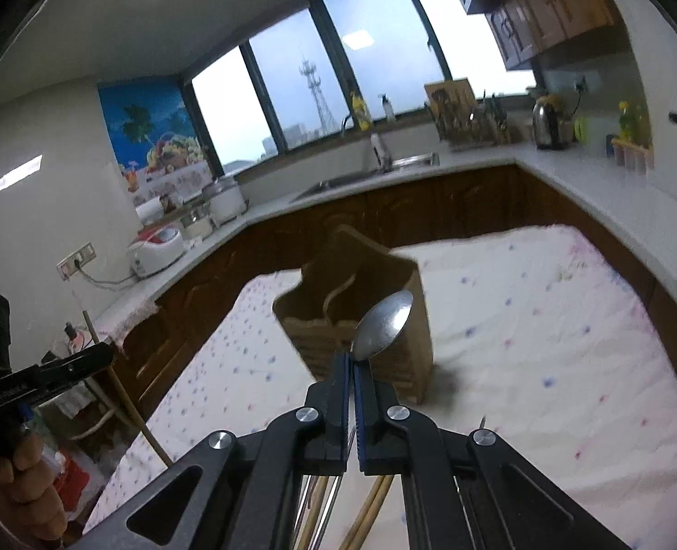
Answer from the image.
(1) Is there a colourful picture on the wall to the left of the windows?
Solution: Yes, there is.
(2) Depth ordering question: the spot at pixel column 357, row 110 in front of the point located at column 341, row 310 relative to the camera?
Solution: No.
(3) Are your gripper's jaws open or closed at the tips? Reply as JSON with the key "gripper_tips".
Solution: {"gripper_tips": "closed"}
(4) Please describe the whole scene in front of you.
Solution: I'm in a kitchen, facing a table covered with a white, spotted cloth that has a brown holder on it. Behind the table, a pale counter with dark wooden cabinets beneath runs around the room, with a sink and small appliances on it. Wide windows above the counter look out on a pale sky and a lattice tower.
